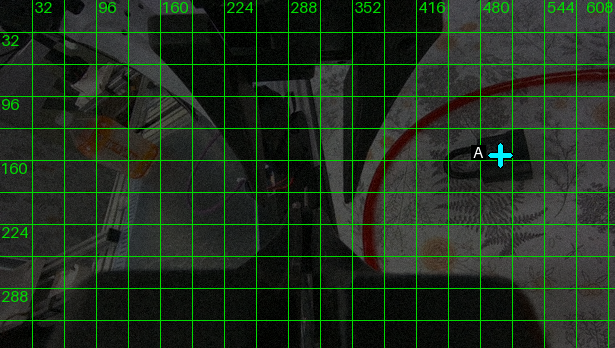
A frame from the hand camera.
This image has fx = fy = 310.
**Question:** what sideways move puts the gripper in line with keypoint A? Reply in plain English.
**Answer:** Around 0.209 meters right.

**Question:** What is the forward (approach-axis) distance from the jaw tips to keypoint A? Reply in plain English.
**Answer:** I'd say 0.156 meters.

